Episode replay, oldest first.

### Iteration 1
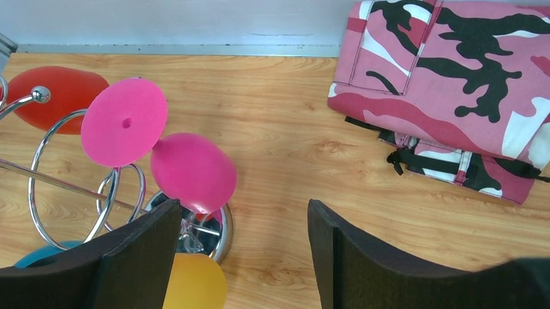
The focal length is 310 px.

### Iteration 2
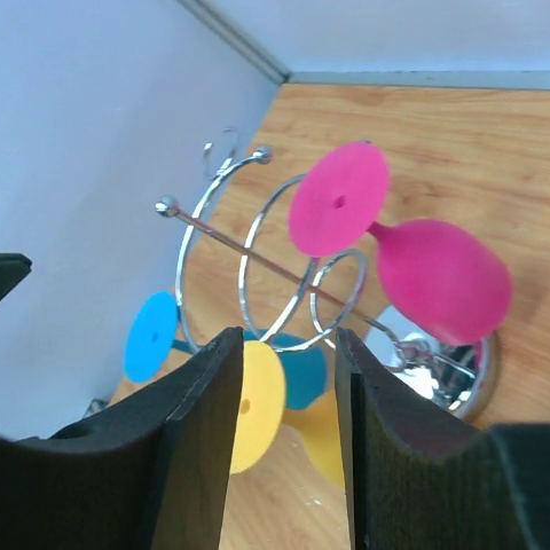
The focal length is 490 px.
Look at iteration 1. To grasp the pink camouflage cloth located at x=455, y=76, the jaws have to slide right.
